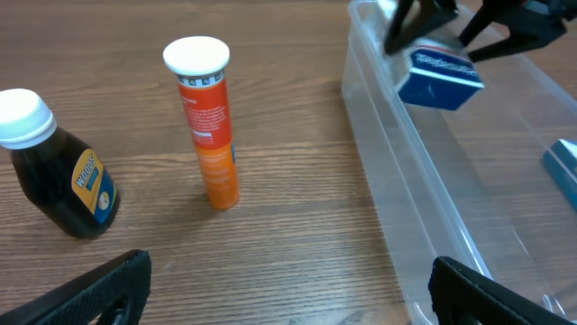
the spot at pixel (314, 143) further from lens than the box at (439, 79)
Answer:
Yes.
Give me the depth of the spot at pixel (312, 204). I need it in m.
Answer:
0.258 m.
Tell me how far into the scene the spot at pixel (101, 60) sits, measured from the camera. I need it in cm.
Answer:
39.1 cm.
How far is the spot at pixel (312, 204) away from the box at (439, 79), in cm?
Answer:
14.7 cm.
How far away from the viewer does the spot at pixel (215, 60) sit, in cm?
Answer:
15.1 cm.
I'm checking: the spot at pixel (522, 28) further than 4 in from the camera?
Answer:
Yes.
